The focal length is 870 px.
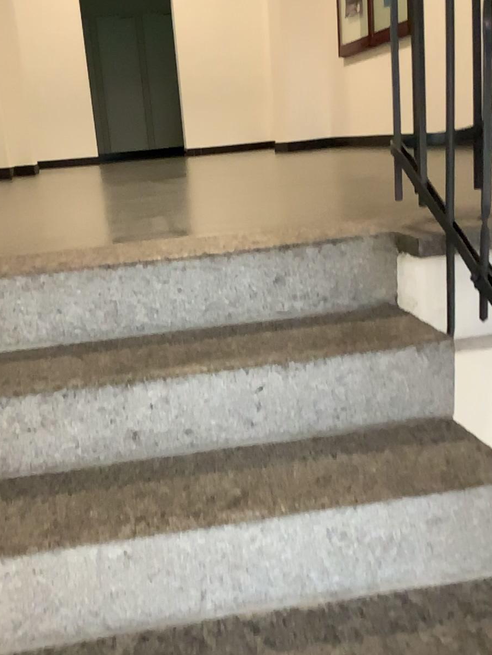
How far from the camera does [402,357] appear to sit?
5.33ft

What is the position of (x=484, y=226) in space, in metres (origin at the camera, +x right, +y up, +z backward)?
(0.44, 0.19, -1.63)

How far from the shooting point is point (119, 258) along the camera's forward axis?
1842 mm

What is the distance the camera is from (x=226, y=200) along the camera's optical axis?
314 cm

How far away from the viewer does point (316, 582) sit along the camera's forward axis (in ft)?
4.40

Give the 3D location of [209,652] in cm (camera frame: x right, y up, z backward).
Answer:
(-5, -48, -125)

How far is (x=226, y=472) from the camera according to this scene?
149cm

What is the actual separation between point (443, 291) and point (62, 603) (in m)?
1.04

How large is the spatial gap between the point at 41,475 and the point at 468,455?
74 cm

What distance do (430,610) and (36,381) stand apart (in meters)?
0.79

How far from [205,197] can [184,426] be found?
64.8 inches

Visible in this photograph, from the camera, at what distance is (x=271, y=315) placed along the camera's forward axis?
1849 millimetres

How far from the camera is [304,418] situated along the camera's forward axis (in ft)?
5.28

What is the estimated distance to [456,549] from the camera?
139 centimetres

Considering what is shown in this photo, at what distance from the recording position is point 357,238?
194cm

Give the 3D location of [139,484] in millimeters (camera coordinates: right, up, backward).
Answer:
(-182, -268, -1470)
